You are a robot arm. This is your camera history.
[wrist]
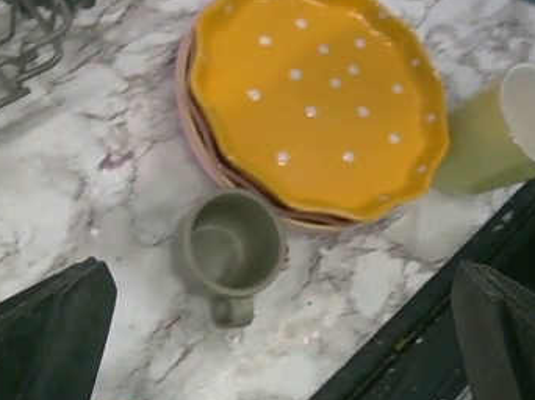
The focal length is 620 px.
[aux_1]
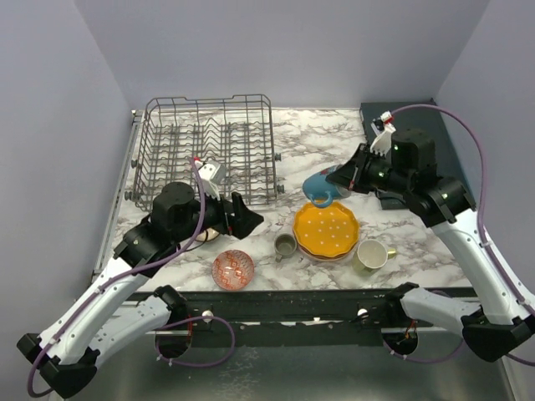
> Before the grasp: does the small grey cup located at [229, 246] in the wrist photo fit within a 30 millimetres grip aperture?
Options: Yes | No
No
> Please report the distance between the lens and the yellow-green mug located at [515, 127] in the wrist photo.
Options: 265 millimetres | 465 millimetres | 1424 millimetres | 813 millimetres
465 millimetres
